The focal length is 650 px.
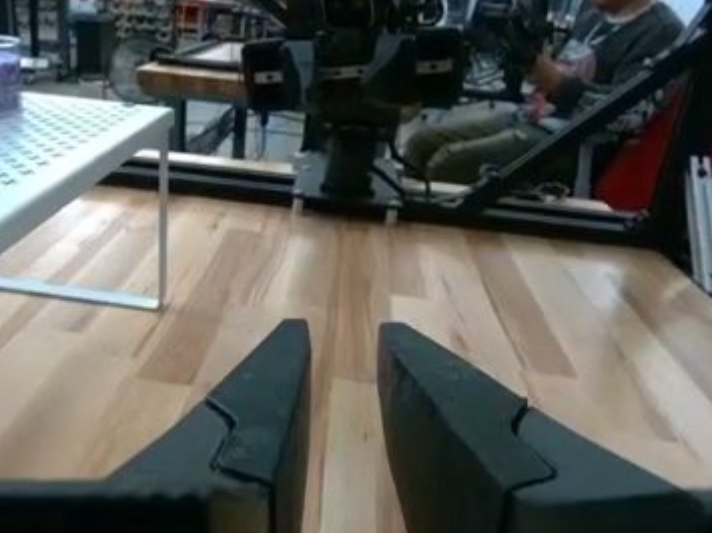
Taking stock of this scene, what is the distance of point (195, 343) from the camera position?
475mm

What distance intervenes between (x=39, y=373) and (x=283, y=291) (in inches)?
9.25

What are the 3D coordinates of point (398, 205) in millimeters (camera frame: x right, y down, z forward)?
(51, -78, 833)

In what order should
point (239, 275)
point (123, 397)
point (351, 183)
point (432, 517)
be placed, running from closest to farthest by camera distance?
point (432, 517)
point (123, 397)
point (239, 275)
point (351, 183)

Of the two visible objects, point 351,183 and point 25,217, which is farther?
point 351,183

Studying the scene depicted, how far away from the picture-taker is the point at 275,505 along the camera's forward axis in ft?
0.18

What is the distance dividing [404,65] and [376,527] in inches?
14.81

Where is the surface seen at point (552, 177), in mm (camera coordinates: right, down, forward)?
(258, -119, 889)

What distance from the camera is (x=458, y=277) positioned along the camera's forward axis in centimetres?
69.0

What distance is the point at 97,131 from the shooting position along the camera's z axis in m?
0.38

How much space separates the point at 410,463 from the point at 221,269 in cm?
54.5

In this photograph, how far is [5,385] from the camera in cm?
39.1

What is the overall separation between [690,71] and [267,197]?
537 millimetres

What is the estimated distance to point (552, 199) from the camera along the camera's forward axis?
3.189 feet

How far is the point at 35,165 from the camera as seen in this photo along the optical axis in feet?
1.00

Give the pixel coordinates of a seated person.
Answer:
(588, 47)

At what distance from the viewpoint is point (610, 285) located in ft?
2.41

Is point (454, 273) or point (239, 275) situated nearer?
point (239, 275)
